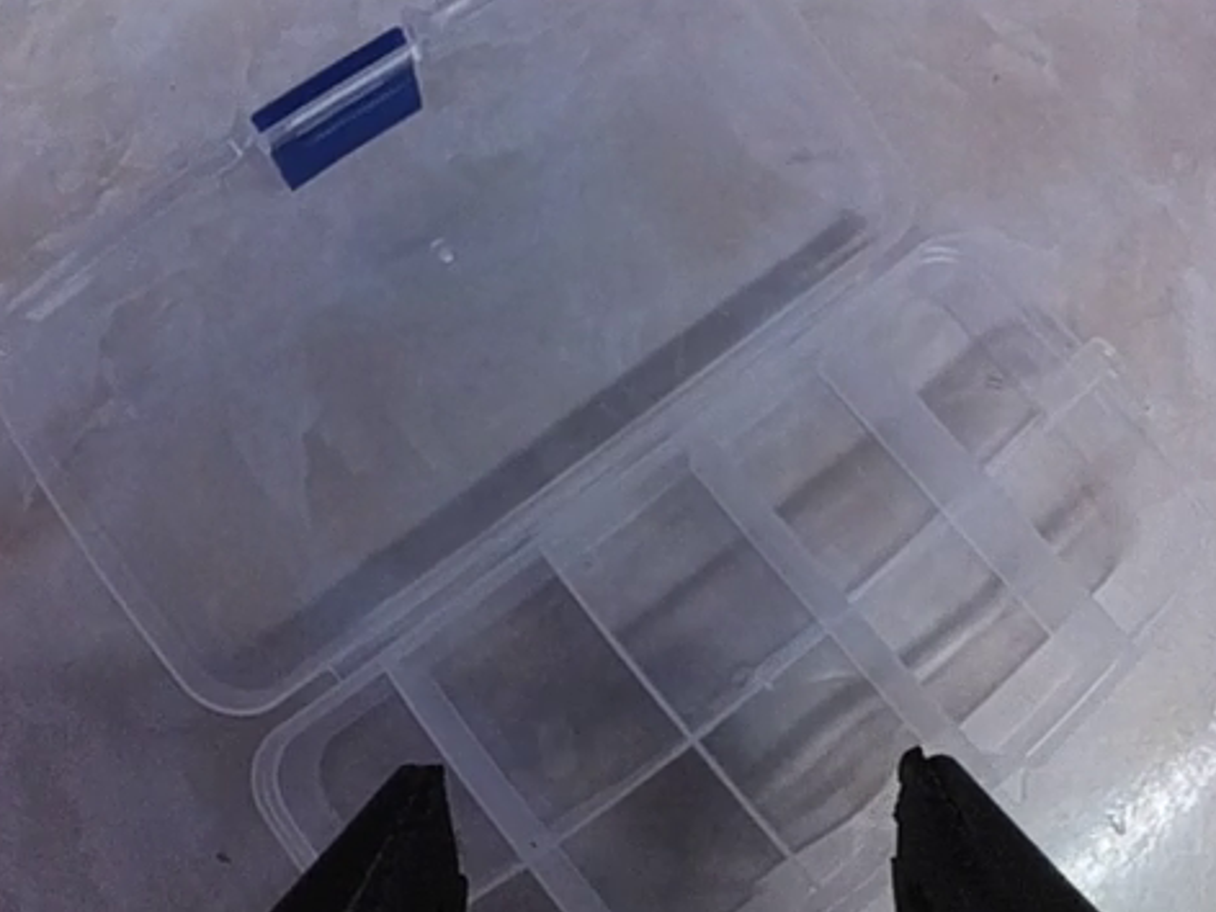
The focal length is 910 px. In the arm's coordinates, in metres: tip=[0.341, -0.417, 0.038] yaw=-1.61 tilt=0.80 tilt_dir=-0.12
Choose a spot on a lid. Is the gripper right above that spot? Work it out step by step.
Lid: pixel (292, 392)
Spot straight below the gripper: (661, 775)
Error right in the image ~ -0.057 m
Error up in the image ~ 0.057 m
Image right, in the arm's axes = (cos(yaw), sin(yaw)) = (cos(-1.61), sin(-1.61)) = (-0.039, -0.999)
Image up, in the arm's axes = (-sin(yaw), cos(yaw)) = (0.999, -0.039)
Move = error right * image right + error up * image up = -0.057 * (-0.039, -0.999) + 0.057 * (0.999, -0.039) = (0.059, 0.055) m
Target = tip + move = (0.341, -0.417) + (0.059, 0.055) = (0.400, -0.362) m
Length of the move = sqrt(0.059**2 + 0.055**2) = 0.081 m
Lined up (within 0.02 m)? 0.081 >= 0.02, so no
